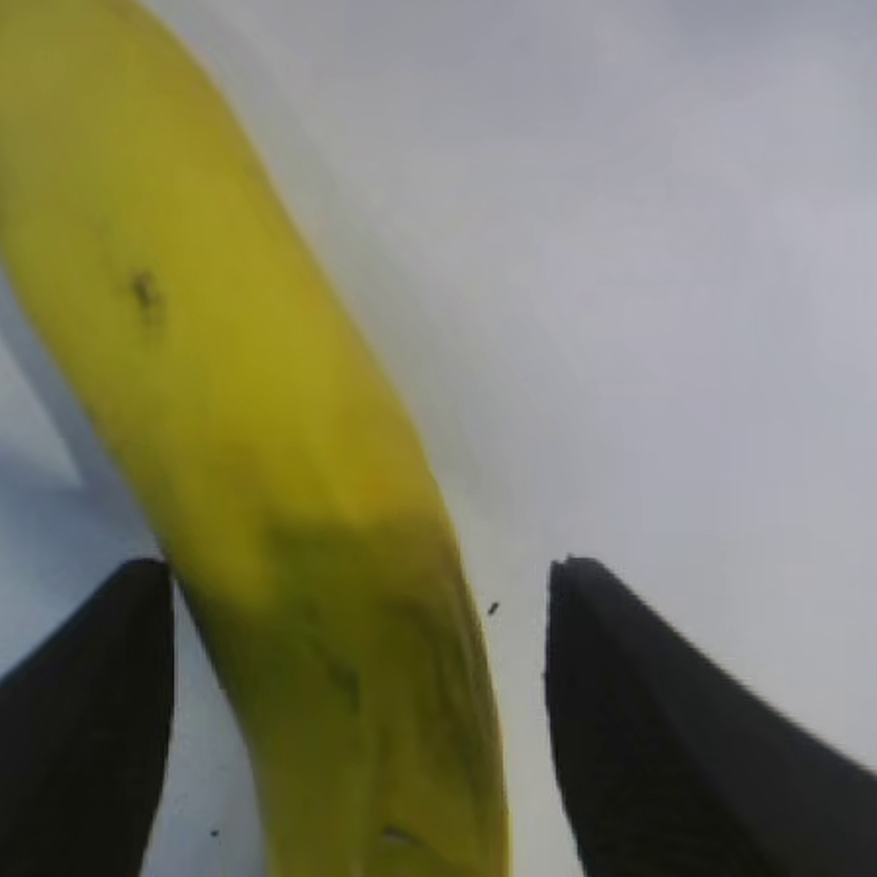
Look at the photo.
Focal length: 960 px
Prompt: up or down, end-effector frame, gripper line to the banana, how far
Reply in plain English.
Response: A correction of 3.1 centimetres up.

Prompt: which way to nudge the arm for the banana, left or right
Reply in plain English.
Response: Left.

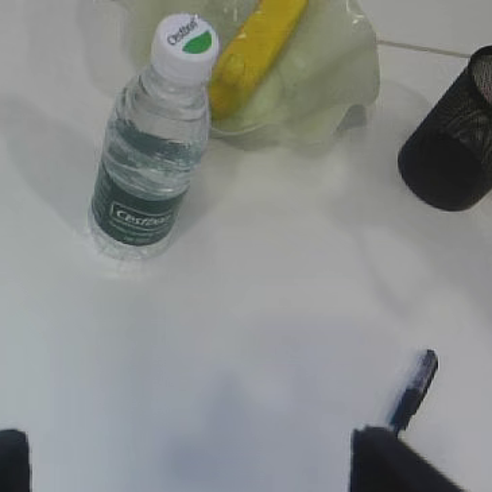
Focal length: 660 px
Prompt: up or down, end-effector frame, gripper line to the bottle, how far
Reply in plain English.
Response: A correction of 2.8 centimetres up.

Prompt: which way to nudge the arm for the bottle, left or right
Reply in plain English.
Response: Left.

